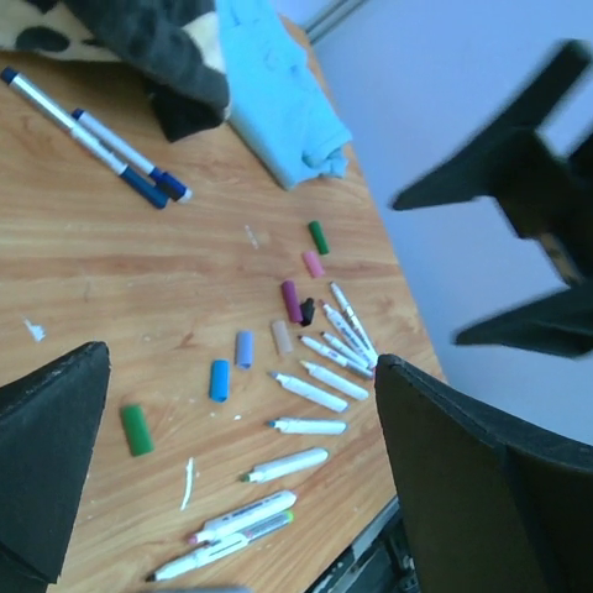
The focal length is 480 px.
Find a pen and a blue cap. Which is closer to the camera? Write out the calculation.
Pen: pixel (16, 80), depth ≈ 32.1 cm
Blue cap: pixel (219, 371), depth ≈ 36.5 cm
Depths: 32.1 < 36.5
Closer to the camera: pen
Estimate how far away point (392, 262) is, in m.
0.750
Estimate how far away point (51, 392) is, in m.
0.106
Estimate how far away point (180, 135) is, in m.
0.438
